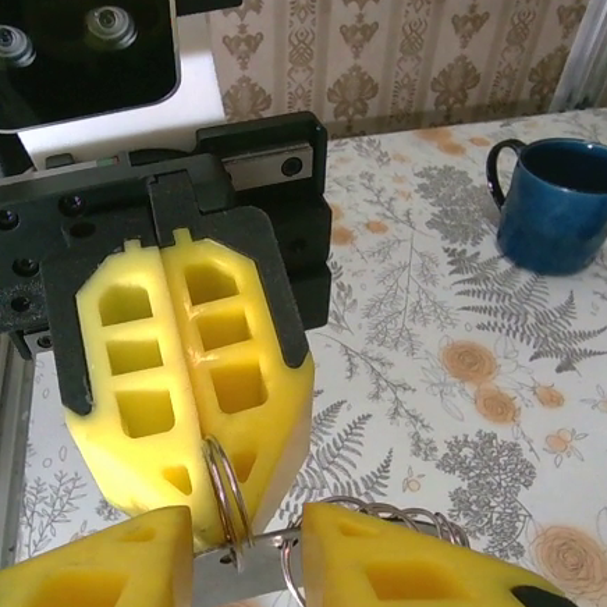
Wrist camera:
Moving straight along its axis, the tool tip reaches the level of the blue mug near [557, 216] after 14 in.
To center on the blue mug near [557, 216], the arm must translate right.
